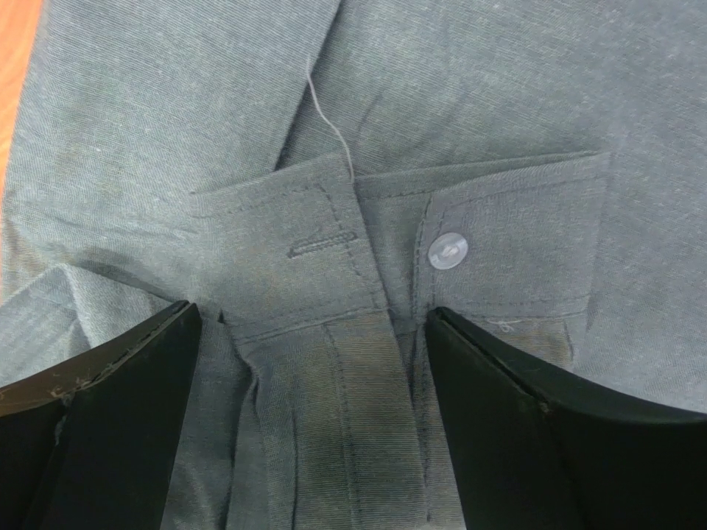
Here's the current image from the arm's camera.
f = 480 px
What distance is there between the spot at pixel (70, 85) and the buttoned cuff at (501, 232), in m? 0.126 m
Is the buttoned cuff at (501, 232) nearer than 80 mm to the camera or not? No
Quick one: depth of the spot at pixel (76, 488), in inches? About 2.9 in.
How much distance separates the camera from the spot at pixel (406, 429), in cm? Its depth is about 14.6 cm.
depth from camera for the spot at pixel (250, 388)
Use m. Its depth is about 0.150 m.
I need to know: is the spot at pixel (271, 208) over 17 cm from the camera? No
